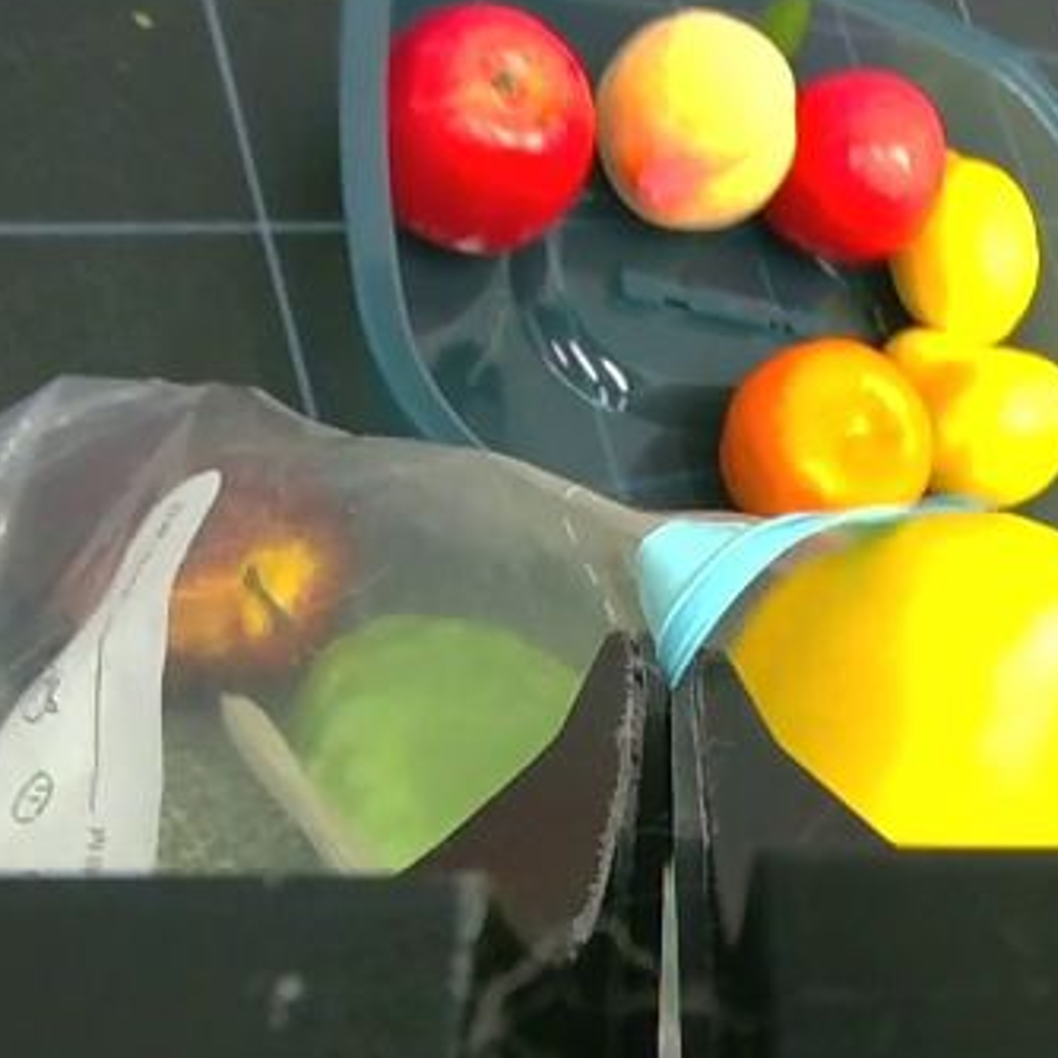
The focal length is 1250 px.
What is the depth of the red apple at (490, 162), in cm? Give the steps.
Actual size ~ 7.9 cm
Edge pixels: (490, 4), (490, 251)
Size in pixels = 251 - 4 = 247 px
Depth = focal length * actual size / size in pixels = 1250 * 7.9 / 247 = 40.0 cm
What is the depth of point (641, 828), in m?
0.099
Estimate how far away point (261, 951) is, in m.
0.033
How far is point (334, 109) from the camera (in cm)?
44.4
